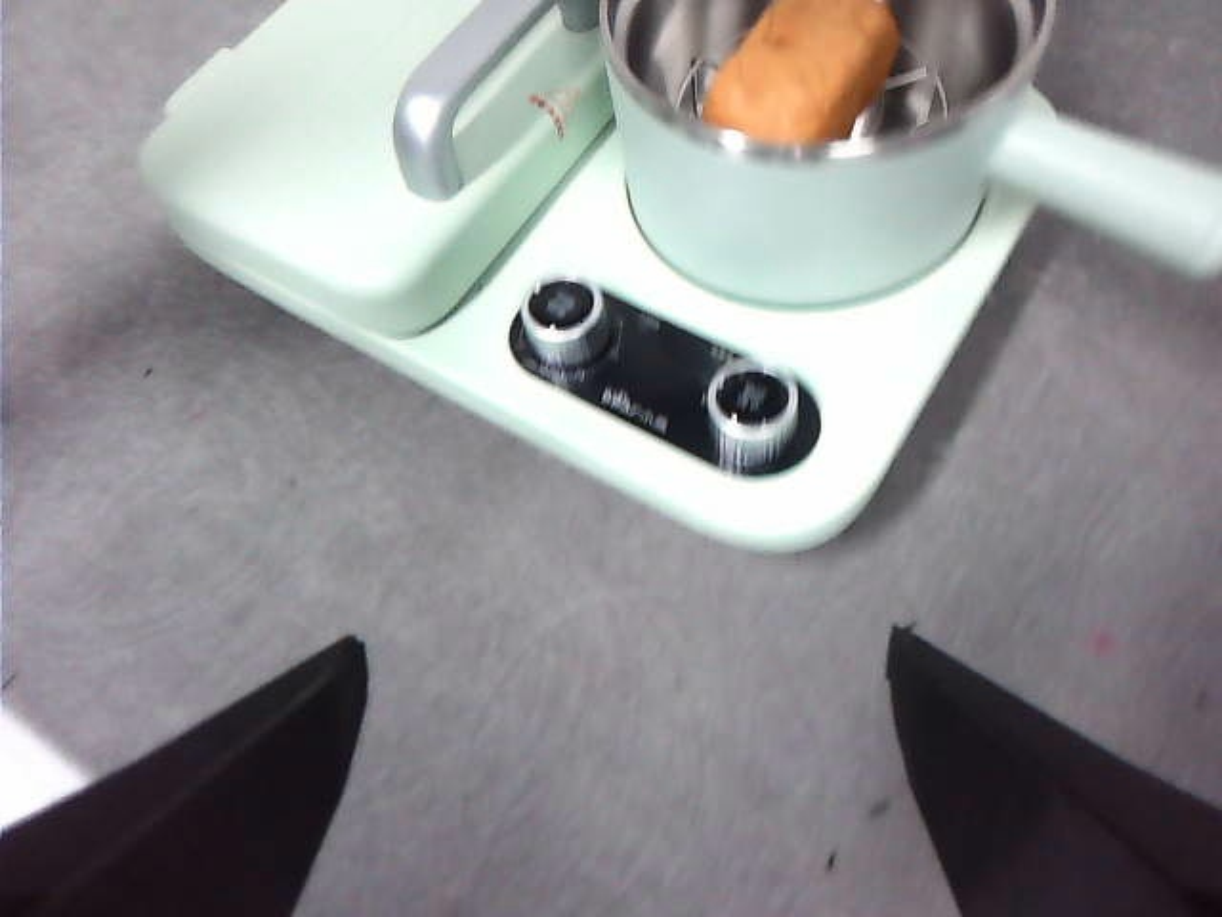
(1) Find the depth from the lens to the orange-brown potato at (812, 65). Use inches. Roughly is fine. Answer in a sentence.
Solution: From the viewpoint of this photo, the orange-brown potato at (812, 65) is 12 in away.
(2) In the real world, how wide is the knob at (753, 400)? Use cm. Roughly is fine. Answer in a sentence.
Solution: The physical width of the knob at (753, 400) comes out to 3 cm.
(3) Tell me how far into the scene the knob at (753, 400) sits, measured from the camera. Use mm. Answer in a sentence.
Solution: Measured from the camera, the knob at (753, 400) is 314 mm away.
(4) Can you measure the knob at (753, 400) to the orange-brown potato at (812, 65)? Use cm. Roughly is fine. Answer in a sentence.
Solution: Measured in 3D, the distance from the knob at (753, 400) to the orange-brown potato at (812, 65) is 12 cm.
